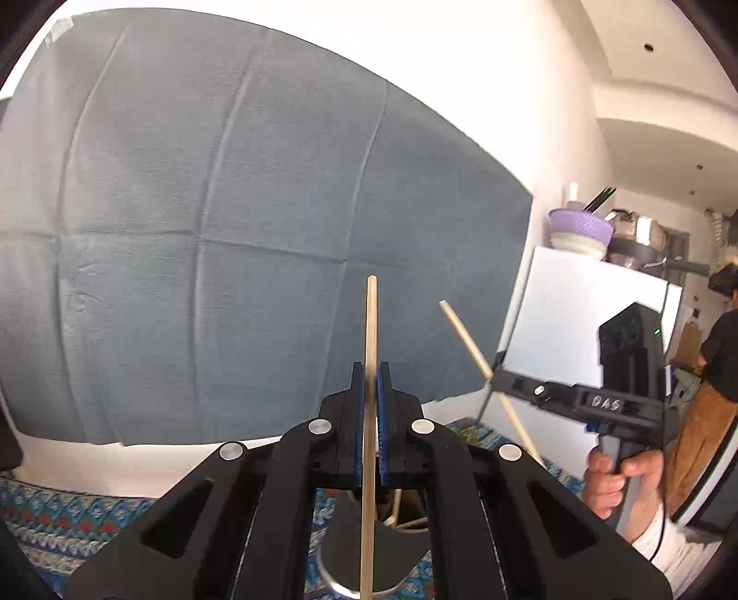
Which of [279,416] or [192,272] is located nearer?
[192,272]

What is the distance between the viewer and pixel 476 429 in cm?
58.8

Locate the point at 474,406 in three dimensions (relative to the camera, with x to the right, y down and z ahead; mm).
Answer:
(351, 345, 842)

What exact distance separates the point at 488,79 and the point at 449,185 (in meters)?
0.34

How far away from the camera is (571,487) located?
378 millimetres

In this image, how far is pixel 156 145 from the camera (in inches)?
8.50

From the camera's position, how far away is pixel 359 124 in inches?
13.94

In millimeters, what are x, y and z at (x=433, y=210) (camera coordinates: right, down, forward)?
(118, -164, 486)

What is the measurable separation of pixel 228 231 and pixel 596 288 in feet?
2.90

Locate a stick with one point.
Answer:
(371, 323)

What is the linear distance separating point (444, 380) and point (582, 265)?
537 millimetres

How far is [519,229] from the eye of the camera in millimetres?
705

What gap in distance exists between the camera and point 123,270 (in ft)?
0.77

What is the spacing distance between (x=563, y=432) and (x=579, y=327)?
328 millimetres

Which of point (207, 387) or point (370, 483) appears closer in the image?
point (370, 483)

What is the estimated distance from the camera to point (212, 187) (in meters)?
0.27

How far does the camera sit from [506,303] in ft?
2.51

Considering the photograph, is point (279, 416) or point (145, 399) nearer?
point (145, 399)
